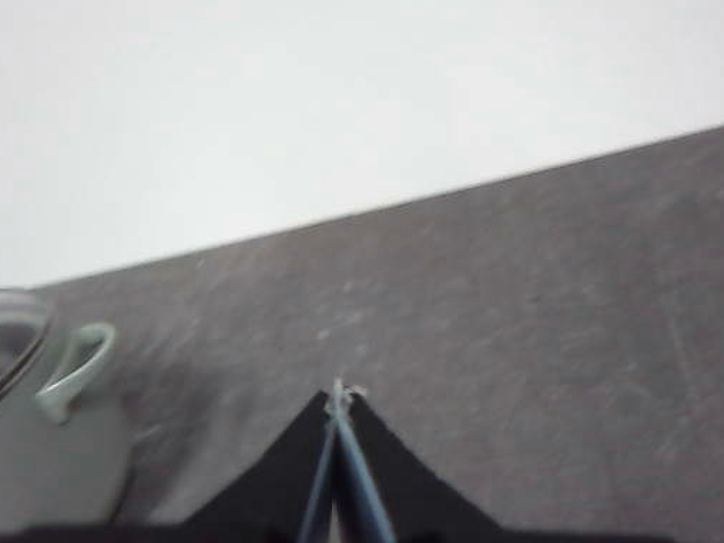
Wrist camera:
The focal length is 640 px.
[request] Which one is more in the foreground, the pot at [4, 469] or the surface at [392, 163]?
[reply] Should be the pot at [4, 469].
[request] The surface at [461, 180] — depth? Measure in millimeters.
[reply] Close to 760 mm.
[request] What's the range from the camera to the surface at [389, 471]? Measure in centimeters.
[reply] Its depth is about 9.5 cm.
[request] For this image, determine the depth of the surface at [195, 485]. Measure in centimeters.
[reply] The depth is 43.9 cm.
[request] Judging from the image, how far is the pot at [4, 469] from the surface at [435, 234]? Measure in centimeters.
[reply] Around 46.3 cm.
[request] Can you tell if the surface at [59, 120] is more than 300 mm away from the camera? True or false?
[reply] true
